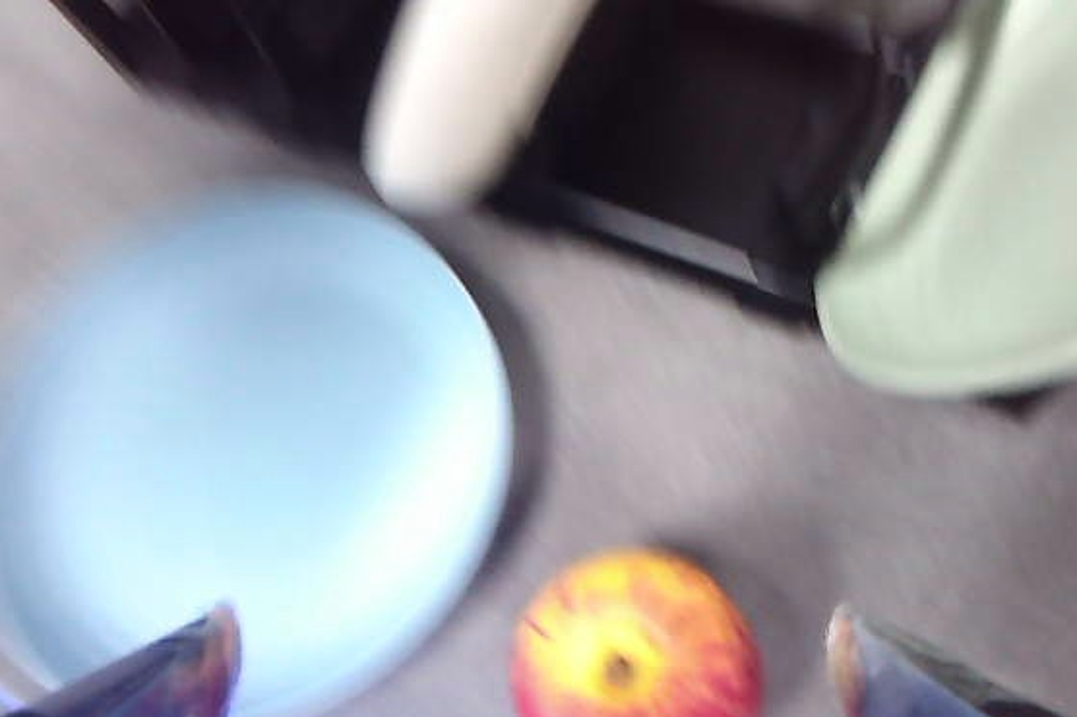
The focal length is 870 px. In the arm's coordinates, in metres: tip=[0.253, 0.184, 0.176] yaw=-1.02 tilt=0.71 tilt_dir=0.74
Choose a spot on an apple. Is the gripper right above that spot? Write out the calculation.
Apple: at (640, 671)
Going straight down, the gripper lands at: (595, 685)
Gap right in the image ≈ 0.012 m
Gap up in the image ≈ 0.003 m
Image right, in the arm's axes = (cos(yaw), sin(yaw)) = (cos(-1.02), sin(-1.02)) = (0.523, -0.852)
Image up, in the arm's axes = (-sin(yaw), cos(yaw)) = (0.852, 0.523)
Move = gap right × image right + gap up × image up = 0.012 × (0.523, -0.852) + 0.003 × (0.852, 0.523) = (0.009, -0.009) m
New position = tip + move = (0.253, 0.184) + (0.009, -0.009) = (0.262, 0.175) m
Distance to move = √(0.009² + (-0.009)²) = 0.013 m
Lined up (within 0.02 m)? 0.013 < 0.02, so yes
